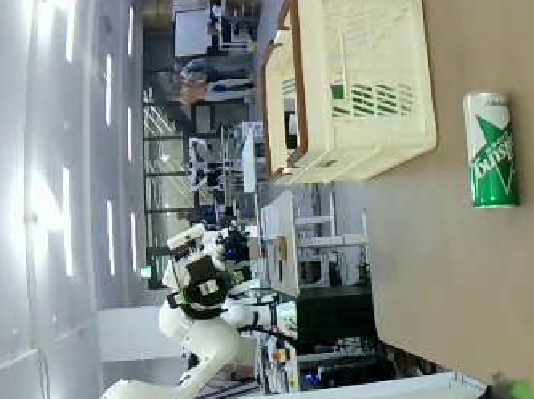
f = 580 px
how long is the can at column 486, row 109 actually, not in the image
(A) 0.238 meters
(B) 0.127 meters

B

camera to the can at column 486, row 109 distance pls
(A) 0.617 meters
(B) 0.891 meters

A

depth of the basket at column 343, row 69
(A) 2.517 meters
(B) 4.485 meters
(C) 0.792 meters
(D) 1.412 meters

C

